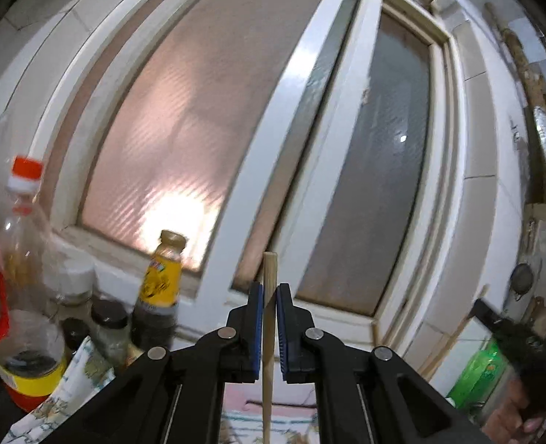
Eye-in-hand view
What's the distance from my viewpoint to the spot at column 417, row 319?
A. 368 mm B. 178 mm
A
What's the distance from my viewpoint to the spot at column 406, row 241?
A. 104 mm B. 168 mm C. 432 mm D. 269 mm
C
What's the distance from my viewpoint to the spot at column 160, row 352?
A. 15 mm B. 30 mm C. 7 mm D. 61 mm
D
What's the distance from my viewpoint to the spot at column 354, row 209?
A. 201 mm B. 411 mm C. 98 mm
B
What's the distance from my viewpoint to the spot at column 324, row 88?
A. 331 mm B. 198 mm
A
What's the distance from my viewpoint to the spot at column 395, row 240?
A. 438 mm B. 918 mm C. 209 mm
A
